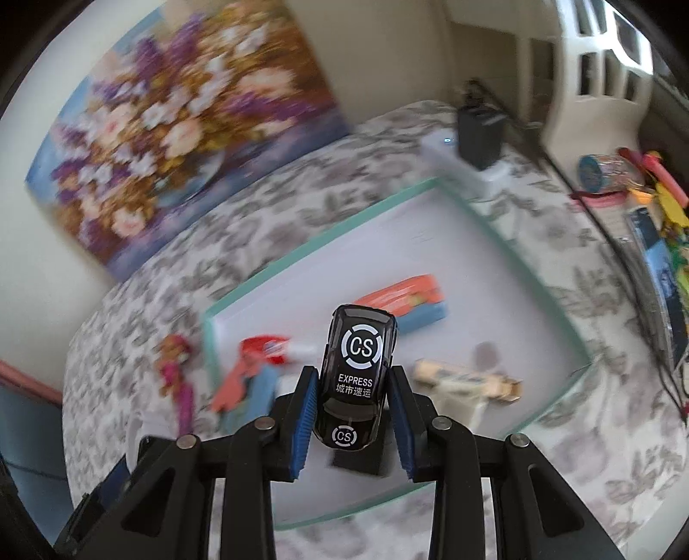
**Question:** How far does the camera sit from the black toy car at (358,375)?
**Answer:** 0.108 metres

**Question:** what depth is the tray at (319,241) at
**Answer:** 0.256 metres

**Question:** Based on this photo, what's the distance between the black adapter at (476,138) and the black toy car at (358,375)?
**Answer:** 0.244 metres

